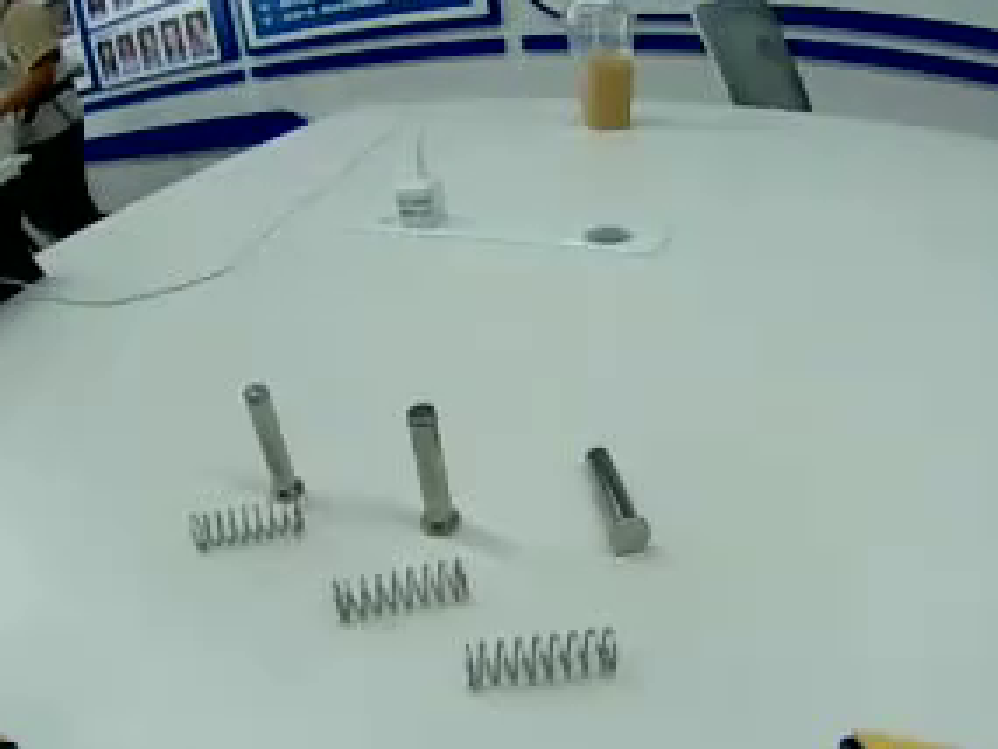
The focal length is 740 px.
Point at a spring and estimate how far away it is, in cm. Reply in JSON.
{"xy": [425, 586], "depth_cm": 28.1}
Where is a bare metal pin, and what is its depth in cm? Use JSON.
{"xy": [260, 397], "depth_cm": 31.6}
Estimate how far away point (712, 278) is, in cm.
48.1
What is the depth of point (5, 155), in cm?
211.1
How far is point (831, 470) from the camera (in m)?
0.300
